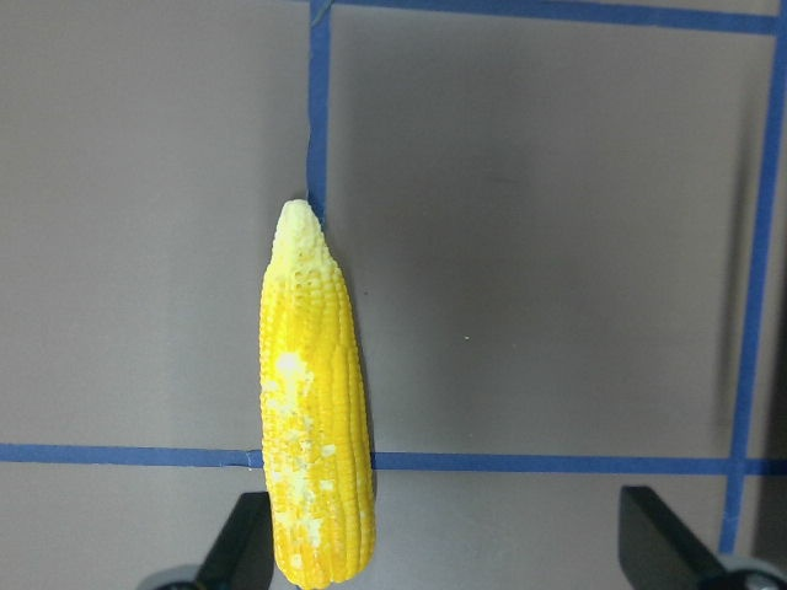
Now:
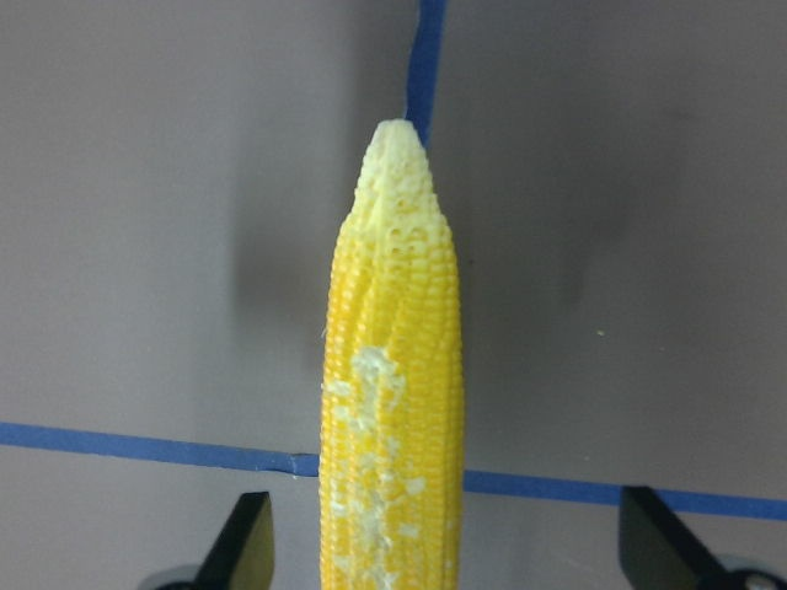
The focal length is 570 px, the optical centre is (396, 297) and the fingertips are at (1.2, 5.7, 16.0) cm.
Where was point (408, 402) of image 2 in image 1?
[317, 389]
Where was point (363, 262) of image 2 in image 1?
[278, 296]
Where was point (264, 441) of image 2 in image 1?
[225, 443]
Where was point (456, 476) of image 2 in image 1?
[361, 445]
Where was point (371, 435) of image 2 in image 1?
[293, 416]
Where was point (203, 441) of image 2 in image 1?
[178, 446]
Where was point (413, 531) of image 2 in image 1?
[330, 485]
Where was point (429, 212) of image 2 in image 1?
[322, 259]
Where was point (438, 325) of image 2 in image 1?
[334, 335]
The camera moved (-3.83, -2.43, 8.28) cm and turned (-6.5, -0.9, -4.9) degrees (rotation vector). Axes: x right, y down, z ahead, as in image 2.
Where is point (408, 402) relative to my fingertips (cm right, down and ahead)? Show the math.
Match in image 1: (317, 389)
Lens distortion: small
Corrected for the turn = (317, 389) rotated by (6.5, 0.9, 4.9) degrees = (322, 317)
Shift in x = 322 - 408 = -86 px
Pixels from centre = 322 - 396 = -74 px
Depth = (focal length × move right - pixels from centre × move ahead) / shift = (570 × (-3.83) - (-74) × 8.28) / (-86) = (-2183.1 - (-612.72)) / (-86) = -1570.38 / (-86) = 18.3 cm
Right of the camera = (x - centre x) × depth / focal length = (408 - 396) × 18.3 / 570 = 0.4 cm
Down from the camera = (y - centre y) × depth / focal length = (402 - 297) × 18.3 / 570 = 3.4 cm
Offset = (right, down, depth) - fingertips = (0.4, 3.4, 18.3) - (1.2, 5.7, 16.0) = (-0.8, -2.3, 2.3) cm
Between the fingers? no
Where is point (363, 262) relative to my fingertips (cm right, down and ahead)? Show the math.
Match in image 1: (278, 296)
Lens distortion: small
Corrected for the turn = (278, 296) rotated by (6.5, 0.9, 4.9) degrees = (290, 221)
Shift in x = 290 - 363 = -73 px
Pixels from centre = 290 - 396 = -106 px
Depth = (focal length × move right - pixels from centre × move ahead) / shift = (570 × (-3.83) - (-106) × 8.28) / (-73) = (-2183.1 - (-877.68)) / (-73) = -1305.42 / (-73) = 17.9 cm
Right of the camera = (x - centre x) × depth / focal length = (363 - 396) × 17.9 / 570 = -1.0 cm
Down from the camera = (y - centre y) × depth / focal length = (262 - 297) × 17.9 / 570 = -1.1 cm
Offset = (right, down, depth) - fingertips = (-1.0, -1.1, 17.9) - (1.2, 5.7, 16.0) = (-2.2, -6.8, 1.9) cm
Between the fingers? no
